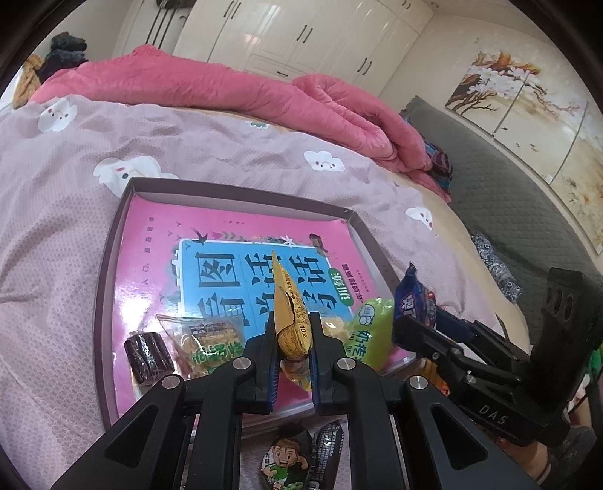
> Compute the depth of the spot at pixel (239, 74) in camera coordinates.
0.512 meters
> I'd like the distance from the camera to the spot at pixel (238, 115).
0.542 meters
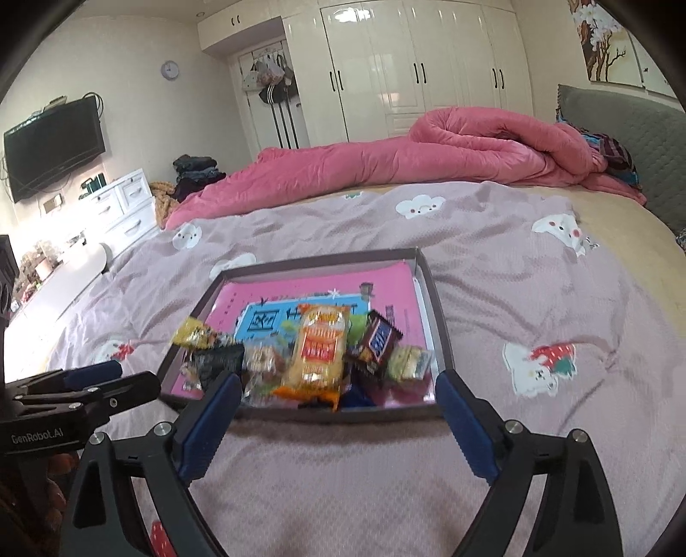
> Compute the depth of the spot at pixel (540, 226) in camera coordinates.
0.332 meters
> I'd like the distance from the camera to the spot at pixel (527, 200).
0.461 meters
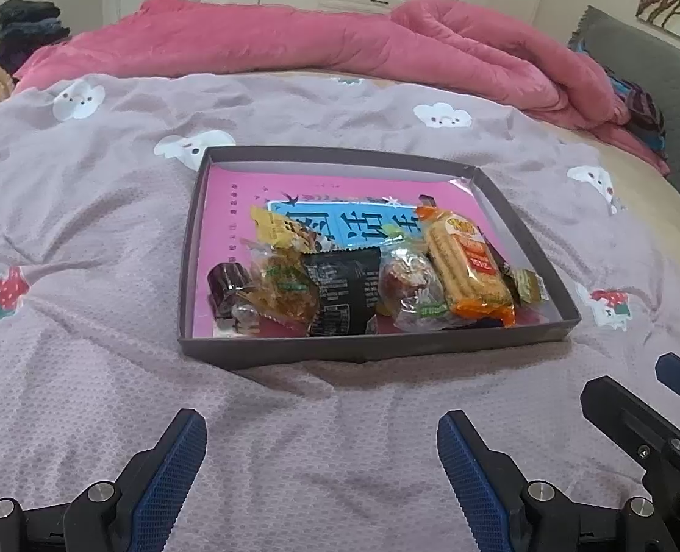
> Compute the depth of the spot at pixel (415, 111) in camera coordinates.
0.543 meters
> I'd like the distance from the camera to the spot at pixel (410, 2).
0.874 meters
